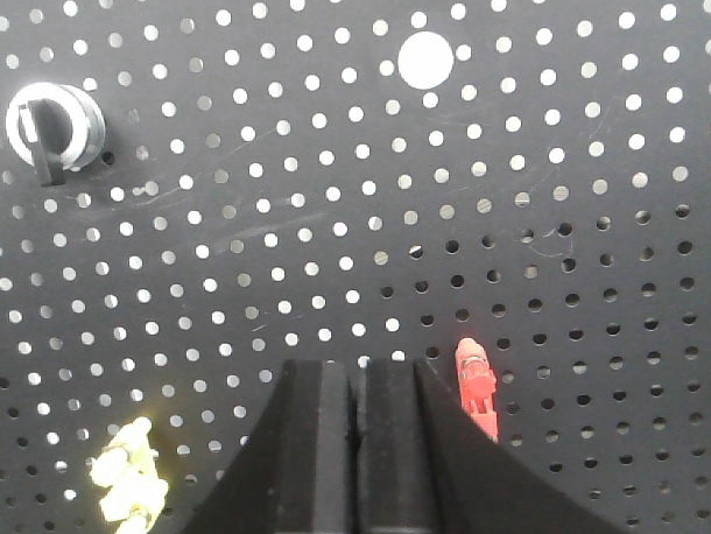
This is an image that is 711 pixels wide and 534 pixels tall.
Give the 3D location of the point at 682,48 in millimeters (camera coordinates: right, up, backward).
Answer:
(133, 89, -234)

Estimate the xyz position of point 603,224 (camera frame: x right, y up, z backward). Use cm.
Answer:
(10.7, 1.9, -25.1)

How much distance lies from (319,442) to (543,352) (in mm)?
200

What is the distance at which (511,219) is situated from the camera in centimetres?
25.1

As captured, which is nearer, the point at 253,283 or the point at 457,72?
the point at 457,72

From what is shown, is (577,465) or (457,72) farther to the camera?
(577,465)

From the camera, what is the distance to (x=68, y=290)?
0.27m

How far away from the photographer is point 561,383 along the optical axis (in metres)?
0.27

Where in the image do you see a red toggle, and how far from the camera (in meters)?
(477,385), 0.244 meters

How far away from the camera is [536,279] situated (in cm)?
25.5

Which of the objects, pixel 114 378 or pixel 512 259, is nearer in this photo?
pixel 512 259

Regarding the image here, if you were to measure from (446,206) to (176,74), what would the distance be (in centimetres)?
13.1

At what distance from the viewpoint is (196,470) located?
0.951 ft

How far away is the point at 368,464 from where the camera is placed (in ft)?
0.28

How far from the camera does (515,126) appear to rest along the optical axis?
0.802ft

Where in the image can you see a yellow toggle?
(127, 494)

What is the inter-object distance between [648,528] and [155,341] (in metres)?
0.25

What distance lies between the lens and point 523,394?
0.883 feet

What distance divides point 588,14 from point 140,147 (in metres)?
0.20
